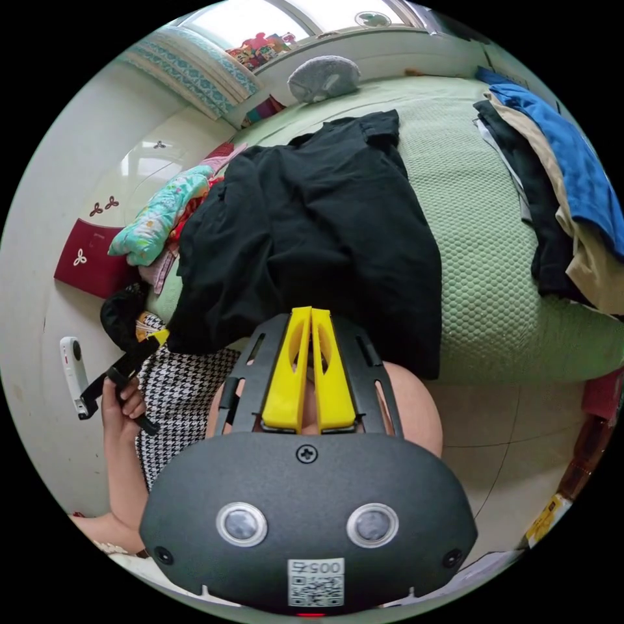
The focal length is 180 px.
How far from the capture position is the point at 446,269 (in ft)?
0.568

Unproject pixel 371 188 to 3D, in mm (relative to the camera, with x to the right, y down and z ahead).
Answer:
(94, -204, 243)

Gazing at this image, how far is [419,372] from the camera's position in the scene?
0.177 m

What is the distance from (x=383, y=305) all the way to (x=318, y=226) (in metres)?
0.161

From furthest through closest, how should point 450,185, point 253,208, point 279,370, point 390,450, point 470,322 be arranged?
point 253,208, point 450,185, point 470,322, point 279,370, point 390,450

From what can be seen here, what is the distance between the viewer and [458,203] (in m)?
0.173

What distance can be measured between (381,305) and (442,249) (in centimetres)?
10.6

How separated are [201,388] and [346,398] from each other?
30.67 inches

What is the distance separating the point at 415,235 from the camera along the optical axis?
0.185 meters

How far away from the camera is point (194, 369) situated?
0.615m

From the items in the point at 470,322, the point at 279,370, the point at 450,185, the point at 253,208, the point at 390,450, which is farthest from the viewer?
the point at 253,208

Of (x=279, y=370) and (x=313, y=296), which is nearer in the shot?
(x=279, y=370)

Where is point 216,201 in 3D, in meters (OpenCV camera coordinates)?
(-0.250, -0.292, 0.375)

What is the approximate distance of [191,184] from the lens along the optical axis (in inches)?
21.24

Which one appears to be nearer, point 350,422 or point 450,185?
point 350,422

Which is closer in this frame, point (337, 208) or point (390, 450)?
point (390, 450)

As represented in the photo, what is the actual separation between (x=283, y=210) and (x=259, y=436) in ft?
1.155

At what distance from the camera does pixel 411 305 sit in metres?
0.175

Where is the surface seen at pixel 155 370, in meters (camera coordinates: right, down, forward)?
(-0.606, 0.211, 0.516)

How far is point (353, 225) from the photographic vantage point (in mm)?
224

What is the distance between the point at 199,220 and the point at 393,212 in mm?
506

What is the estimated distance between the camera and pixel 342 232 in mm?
225

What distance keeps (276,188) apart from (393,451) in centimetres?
44.5
